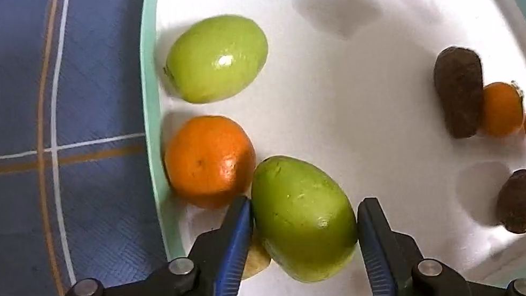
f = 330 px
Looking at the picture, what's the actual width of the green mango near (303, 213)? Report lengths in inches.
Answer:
~1.3 in
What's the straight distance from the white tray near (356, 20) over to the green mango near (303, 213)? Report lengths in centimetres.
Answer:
~13.9 cm
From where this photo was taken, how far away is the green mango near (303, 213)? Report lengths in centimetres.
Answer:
~10.4 cm
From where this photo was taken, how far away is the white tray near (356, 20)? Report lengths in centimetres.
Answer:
~20.1 cm
